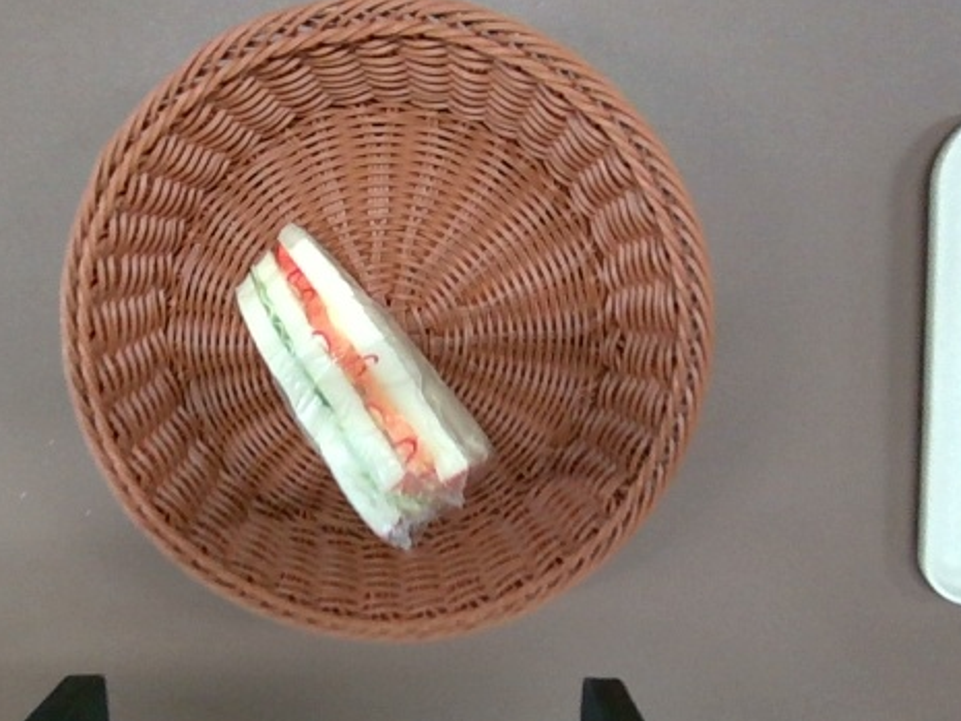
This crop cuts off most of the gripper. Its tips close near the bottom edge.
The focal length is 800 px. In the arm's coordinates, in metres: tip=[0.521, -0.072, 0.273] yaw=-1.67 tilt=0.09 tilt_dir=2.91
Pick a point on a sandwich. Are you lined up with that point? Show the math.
Sandwich: at (360, 387)
Spot straight below the gripper: (381, 468)
Gap right in the picture ≈ -0.010 m
Gap up in the picture ≈ 0.027 m
Picture right, in the arm's axes = (cos(yaw), sin(yaw)) = (cos(-1.67), sin(-1.67)) = (-0.099, -0.995)
Picture up, in the arm's axes = (-sin(yaw), cos(yaw)) = (0.995, -0.099)
Move = gap right * picture right + gap up * picture up = -0.010 * (-0.099, -0.995) + 0.027 * (0.995, -0.099) = (0.028, 0.007) m
Goal = tip + move = (0.521, -0.072) + (0.028, 0.007) = (0.549, -0.065) m
Distance to move = sqrt(0.028^2 + 0.007^2) = 0.029 m
Lined up (within 0.02 m)? 0.029 >= 0.02, so no
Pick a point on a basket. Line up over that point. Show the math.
Basket: at (571, 236)
Spot straight below the gripper: (381, 468)
Gap right in the picture ≈ 0.089 m
Gap up in the picture ≈ 0.084 m
Picture right, in the arm's axes = (cos(yaw), sin(yaw)) = (cos(-1.67), sin(-1.67)) = (-0.099, -0.995)
Picture up, in the arm's axes = (-sin(yaw), cos(yaw)) = (0.995, -0.099)
Move = gap right * picture right + gap up * picture up = 0.089 * (-0.099, -0.995) + 0.084 * (0.995, -0.099) = (0.075, -0.097) m
Goal = tip + move = (0.521, -0.072) + (0.075, -0.097) = (0.596, -0.169) m
Distance to move = sqrt(0.075^2 + (-0.097)^2) = 0.123 m
Lined up before the move (within 0.02 m)? 0.123 >= 0.02, so no
